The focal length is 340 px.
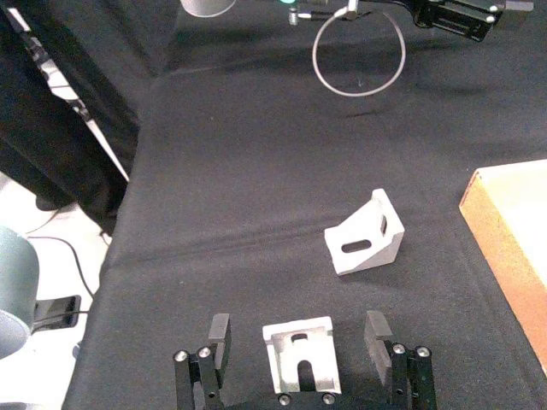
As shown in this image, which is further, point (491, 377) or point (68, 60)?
point (68, 60)

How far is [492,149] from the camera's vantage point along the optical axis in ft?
0.957

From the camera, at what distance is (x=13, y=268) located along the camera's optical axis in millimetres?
243

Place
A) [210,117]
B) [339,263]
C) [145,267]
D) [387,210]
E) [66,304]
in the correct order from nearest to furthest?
[387,210]
[339,263]
[145,267]
[210,117]
[66,304]

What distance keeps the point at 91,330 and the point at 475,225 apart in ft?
0.893

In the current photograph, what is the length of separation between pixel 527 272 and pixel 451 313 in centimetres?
4.8

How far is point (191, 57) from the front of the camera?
43.5 centimetres

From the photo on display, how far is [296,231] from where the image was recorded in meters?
0.257

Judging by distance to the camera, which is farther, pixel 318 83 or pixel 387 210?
pixel 318 83

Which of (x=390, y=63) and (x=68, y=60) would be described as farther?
(x=68, y=60)

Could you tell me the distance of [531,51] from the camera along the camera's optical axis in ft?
1.219

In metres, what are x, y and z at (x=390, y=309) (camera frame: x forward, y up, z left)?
(0.214, -0.067, -0.075)

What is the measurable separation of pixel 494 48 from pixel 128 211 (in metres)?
0.432

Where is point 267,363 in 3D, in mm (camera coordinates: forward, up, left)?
(201, -95, 3)

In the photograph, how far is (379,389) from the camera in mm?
187

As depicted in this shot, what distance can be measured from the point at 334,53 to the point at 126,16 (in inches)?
20.84

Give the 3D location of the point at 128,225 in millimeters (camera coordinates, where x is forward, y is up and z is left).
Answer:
(277, -16, 119)

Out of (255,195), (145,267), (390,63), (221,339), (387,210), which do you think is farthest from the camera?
(390,63)

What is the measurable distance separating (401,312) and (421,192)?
0.341 ft

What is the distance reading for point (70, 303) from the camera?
77.4cm

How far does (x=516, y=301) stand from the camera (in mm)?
197

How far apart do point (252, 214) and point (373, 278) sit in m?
0.104

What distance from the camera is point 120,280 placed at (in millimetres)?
245
